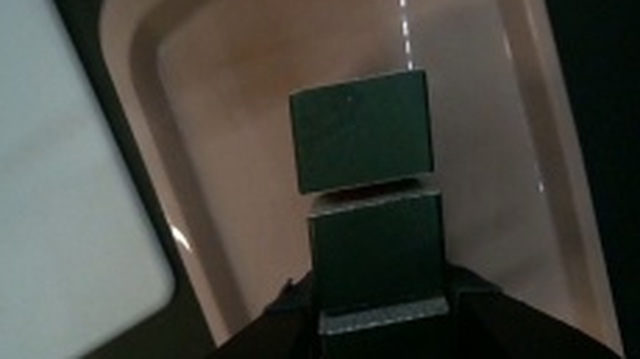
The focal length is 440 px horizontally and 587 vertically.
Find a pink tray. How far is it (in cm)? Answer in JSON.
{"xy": [488, 107], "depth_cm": 17.7}
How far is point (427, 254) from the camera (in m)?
0.105
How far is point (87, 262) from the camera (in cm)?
18.4
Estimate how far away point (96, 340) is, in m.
0.190
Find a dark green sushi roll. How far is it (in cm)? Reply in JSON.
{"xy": [368, 137], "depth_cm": 10.1}
